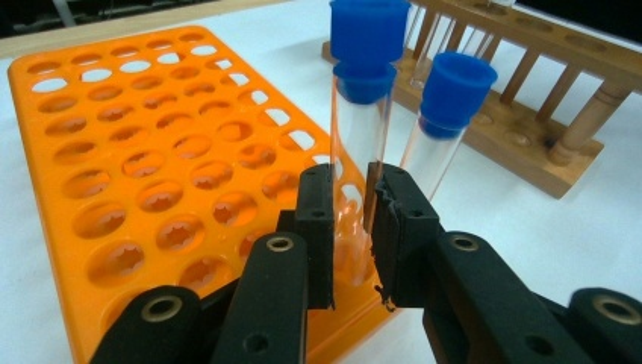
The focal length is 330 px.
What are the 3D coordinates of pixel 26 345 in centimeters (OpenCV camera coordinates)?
(-12.3, 6.8, 13.7)

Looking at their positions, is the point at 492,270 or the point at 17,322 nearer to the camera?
the point at 492,270

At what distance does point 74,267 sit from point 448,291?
118mm

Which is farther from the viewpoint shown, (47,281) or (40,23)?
(40,23)

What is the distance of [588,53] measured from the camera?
0.580 ft

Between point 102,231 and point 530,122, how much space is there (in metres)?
0.29

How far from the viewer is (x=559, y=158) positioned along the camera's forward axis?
21.8 centimetres

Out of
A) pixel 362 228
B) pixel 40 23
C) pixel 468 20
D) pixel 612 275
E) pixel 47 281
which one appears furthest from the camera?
pixel 40 23

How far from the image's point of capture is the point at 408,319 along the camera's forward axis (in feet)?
0.51

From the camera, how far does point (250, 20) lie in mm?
382

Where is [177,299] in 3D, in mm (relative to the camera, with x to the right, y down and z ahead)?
(-26, 22, 60)

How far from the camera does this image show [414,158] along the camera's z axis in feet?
0.28

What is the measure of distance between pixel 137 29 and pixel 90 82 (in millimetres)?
247

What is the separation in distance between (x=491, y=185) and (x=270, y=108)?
0.16 meters

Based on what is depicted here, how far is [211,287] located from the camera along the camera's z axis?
0.372ft

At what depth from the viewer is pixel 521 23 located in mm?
201

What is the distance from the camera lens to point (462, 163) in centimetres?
23.8
